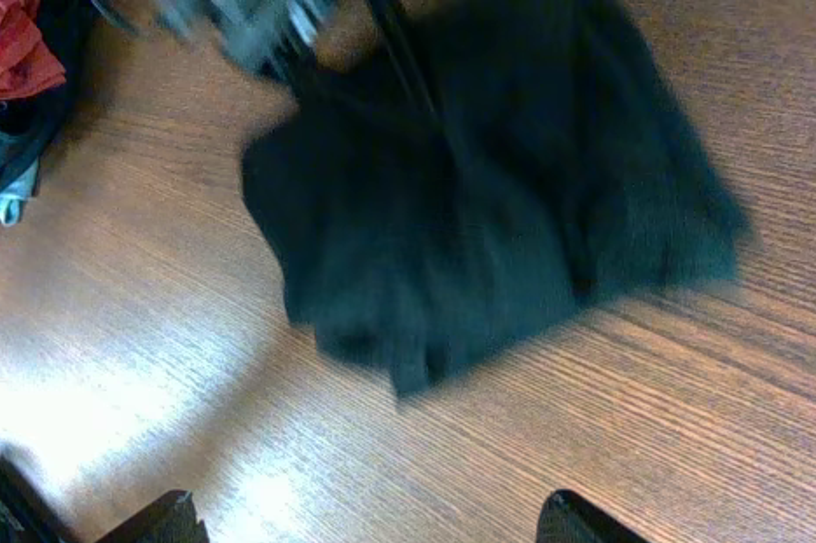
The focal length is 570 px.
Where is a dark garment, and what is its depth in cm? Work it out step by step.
Pixel: (455, 227)
Opposite edges: (278, 257), (679, 110)
Apparent size = √((679 - 278)² + (257 - 110)²) = 427 px
Actual size ≈ 20.4 cm
Depth = focal length · actual size / apparent size = 570 · 20.4 / 427 = 27.2 cm
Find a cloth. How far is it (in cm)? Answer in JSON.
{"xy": [9, 201], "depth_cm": 51.9}
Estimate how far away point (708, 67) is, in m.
0.22
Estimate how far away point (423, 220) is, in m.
0.27
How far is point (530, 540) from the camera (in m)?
0.25
